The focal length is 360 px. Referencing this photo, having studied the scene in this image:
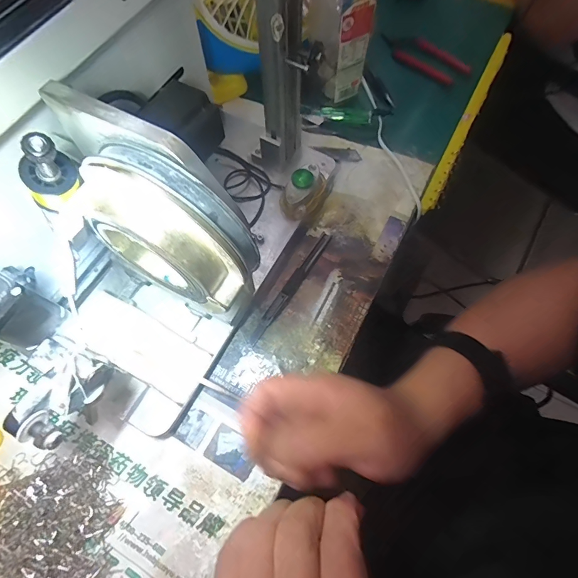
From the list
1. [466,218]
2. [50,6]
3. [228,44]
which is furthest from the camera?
[466,218]

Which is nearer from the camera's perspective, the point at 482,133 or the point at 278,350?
the point at 278,350

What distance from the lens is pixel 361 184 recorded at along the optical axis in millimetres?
423

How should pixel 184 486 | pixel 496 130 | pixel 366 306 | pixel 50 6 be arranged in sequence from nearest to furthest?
pixel 50 6 → pixel 184 486 → pixel 366 306 → pixel 496 130

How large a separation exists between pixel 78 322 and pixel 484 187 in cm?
106.5

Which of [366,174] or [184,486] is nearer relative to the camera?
[184,486]

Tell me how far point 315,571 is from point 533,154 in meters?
0.929

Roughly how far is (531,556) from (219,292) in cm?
28.9

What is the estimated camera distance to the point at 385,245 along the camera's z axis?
396 millimetres

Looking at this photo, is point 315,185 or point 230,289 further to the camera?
point 315,185

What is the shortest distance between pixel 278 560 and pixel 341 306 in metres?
0.237

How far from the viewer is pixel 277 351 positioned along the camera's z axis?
13.89 inches

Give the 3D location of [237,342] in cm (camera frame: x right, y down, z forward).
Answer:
(-5.1, 5.4, 35.6)

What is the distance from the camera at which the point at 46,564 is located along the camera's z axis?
28.3 cm

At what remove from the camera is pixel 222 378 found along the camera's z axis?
346 mm

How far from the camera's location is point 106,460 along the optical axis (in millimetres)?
319

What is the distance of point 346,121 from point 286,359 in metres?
0.317

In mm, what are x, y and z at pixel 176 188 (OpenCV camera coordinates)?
(-59, -53, 189)

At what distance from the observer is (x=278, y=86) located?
0.322 meters

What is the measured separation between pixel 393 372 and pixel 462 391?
0.239m

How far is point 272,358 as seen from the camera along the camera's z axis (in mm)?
350

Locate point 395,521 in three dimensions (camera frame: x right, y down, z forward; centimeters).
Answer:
(8.7, 18.9, 29.2)

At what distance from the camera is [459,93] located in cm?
46.3
